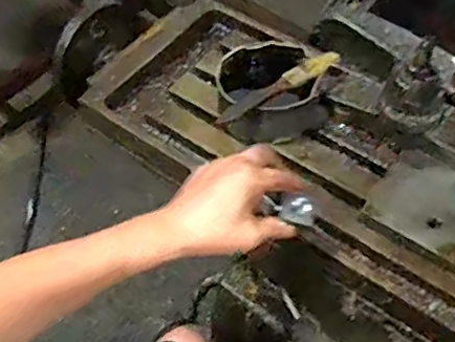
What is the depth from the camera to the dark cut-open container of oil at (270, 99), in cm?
65.0
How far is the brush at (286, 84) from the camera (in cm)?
60.5
